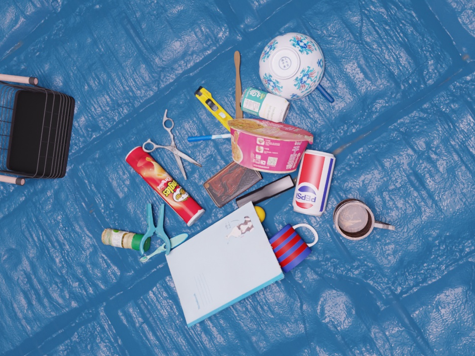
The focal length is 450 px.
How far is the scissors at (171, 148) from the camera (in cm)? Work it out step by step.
Edge pixels: (142, 146), (187, 177)
Physical size across the line of sight ≈ 12.7 cm
Size in the image = sqrt((187 - 142)^2 + (177 - 146)^2) = 55 px
Distance = focal length * physical size / size in the image = 450 * 12.7 / 55 = 103.9 cm
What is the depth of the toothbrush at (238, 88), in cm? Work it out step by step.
Edge pixels: (236, 50), (239, 118)
Physical size across the line of sight ≈ 15.3 cm
Size in the image = sqrt((239 - 236)^2 + (118 - 50)^2) = 68 px
Distance = focal length * physical size / size in the image = 450 * 15.3 / 68 = 101.2 cm
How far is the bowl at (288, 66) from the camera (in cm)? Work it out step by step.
Edge pixels: (291, 32), (291, 99)
Physical size across the line of sight ≈ 14.2 cm
Size in the image = 99 - 32 = 67 px
Distance = focal length * physical size / size in the image = 450 * 14.2 / 67 = 95.4 cm
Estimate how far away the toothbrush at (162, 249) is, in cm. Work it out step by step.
Edge pixels: (142, 262), (187, 233)
Physical size across the line of sight ≈ 12.5 cm
Size in the image = sqrt((187 - 142)^2 + (262 - 233)^2) = 54 px
Distance = focal length * physical size / size in the image = 450 * 12.5 / 54 = 104.2 cm
